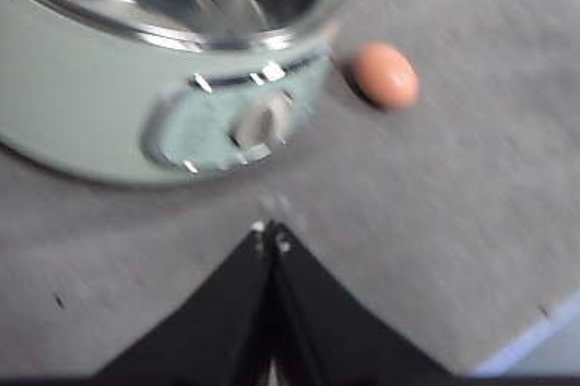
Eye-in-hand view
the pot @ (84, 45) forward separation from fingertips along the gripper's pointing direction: 19.2 cm.
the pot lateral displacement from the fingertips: 8.6 cm to the left.
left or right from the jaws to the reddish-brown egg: Right.
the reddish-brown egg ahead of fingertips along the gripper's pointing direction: 40.5 cm.
